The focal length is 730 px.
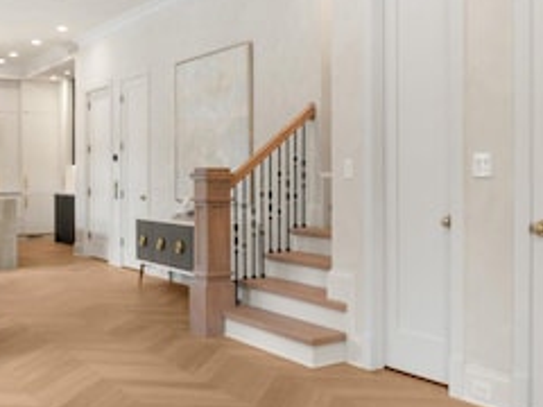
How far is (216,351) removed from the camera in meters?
4.90

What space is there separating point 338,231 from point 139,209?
4.91m

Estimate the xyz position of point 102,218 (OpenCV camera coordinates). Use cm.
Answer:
(-231, 19, 1020)

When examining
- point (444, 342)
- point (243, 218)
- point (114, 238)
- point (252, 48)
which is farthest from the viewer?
point (114, 238)

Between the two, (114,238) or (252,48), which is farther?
(114,238)

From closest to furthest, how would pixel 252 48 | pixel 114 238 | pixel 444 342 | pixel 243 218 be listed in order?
pixel 444 342, pixel 243 218, pixel 252 48, pixel 114 238

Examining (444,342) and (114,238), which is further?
(114,238)

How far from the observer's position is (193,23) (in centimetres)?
786

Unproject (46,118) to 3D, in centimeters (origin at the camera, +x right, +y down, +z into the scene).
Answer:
(-422, -161, 1391)

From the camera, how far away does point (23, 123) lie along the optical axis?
1377 cm

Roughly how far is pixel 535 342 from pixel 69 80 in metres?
11.1

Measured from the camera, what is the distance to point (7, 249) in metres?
9.34

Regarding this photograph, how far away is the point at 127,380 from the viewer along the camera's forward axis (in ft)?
13.8

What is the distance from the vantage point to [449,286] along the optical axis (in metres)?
3.95

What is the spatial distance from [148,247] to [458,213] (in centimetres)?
360

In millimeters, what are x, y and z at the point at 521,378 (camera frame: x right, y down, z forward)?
(1191, 830, 3445)

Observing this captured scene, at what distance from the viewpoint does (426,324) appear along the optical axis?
4138 millimetres

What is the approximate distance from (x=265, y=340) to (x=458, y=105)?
2077 millimetres

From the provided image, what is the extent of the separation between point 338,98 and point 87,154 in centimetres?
692

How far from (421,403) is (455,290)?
60 centimetres

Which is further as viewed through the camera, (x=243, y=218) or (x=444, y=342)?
(x=243, y=218)

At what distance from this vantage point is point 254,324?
16.2 ft

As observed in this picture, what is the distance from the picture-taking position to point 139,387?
4066 mm
